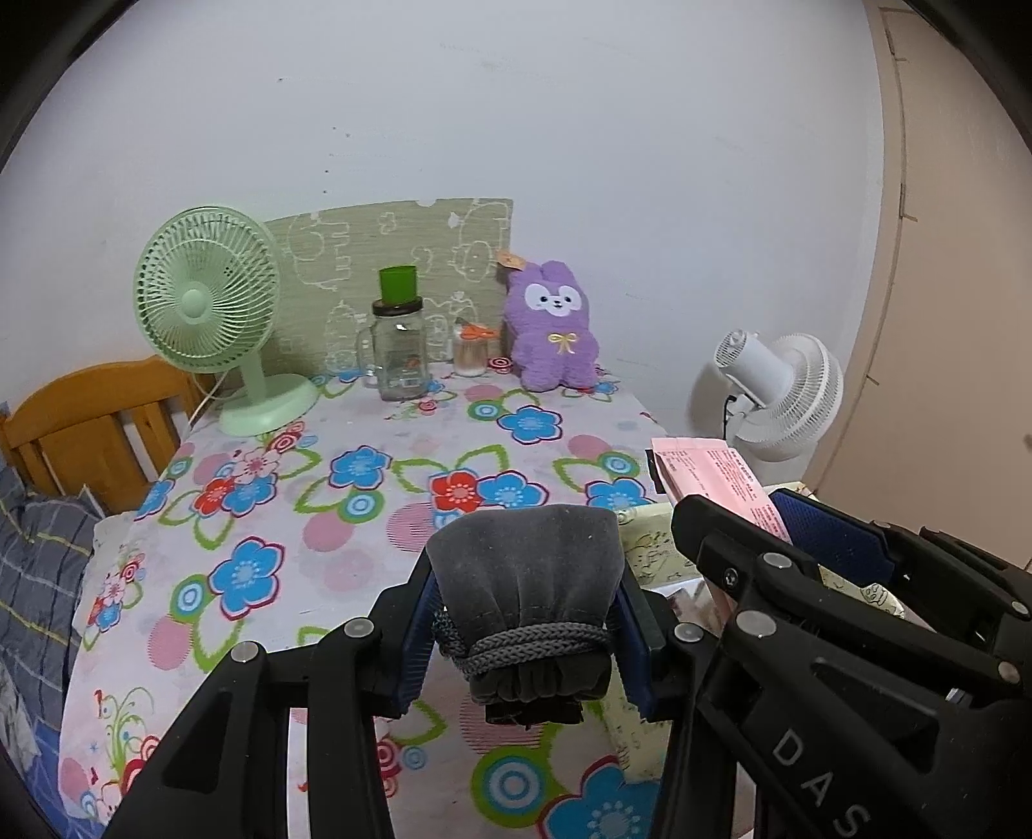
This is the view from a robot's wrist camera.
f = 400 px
Which direction, right or left, must x grow across the image so that the purple plush bunny gets a smaller x than the green desk fan?
Answer:
Left.
If the green desk fan gets towed away from the middle of the image, which side goes last, right or left?
Answer:
Right.
To stretch a string straight from the camera to one object, which needs the shorter string, the grey drawstring pouch or the purple plush bunny?
Answer:
The grey drawstring pouch.
If a point cloud filter discards everything beyond a cutoff distance, which of the purple plush bunny or the green desk fan could survive while the other is cut?
Answer:
The green desk fan.
In a depth map coloured red for near and blue for far, would the grey drawstring pouch be redder than the green desk fan?
Answer:
Yes.
